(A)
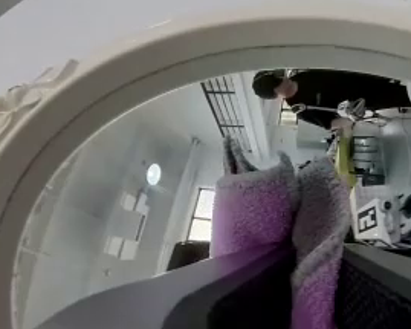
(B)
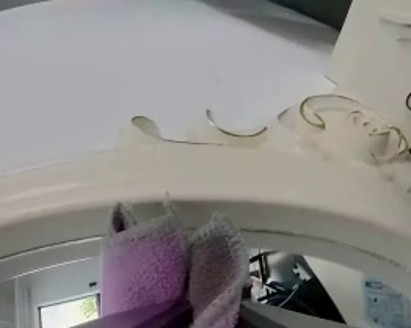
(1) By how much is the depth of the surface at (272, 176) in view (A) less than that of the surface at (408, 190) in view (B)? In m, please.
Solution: 0.080m.
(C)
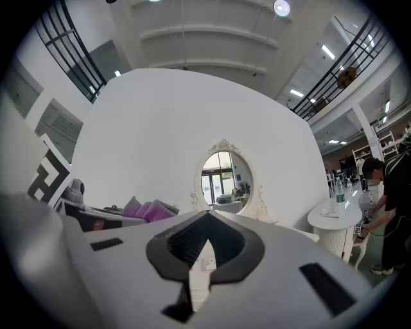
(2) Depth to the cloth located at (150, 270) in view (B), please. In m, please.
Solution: 0.098m.
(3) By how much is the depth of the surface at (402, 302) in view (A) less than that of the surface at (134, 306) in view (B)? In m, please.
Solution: 0.045m.
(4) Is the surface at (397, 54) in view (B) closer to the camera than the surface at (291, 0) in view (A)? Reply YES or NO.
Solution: NO.
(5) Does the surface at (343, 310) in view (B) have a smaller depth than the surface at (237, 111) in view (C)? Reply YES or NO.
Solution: YES.
